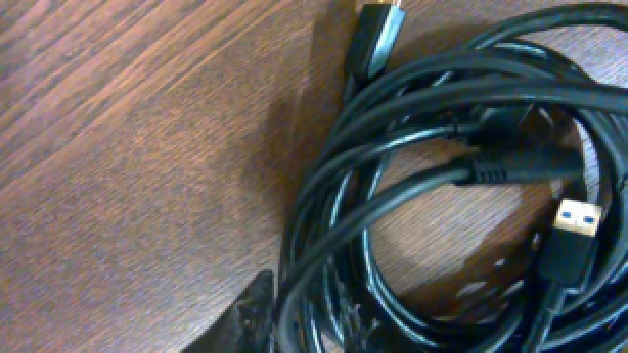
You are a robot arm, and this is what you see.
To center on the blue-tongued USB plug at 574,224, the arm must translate right.
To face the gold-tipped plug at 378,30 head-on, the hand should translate 0.8 inches right and 2.8 inches up.
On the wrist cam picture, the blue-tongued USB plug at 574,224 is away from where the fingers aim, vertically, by 0.4 inches up.
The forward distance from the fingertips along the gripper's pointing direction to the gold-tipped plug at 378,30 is 1.4 inches.
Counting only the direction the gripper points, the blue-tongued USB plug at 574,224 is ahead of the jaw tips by 0.8 inches.
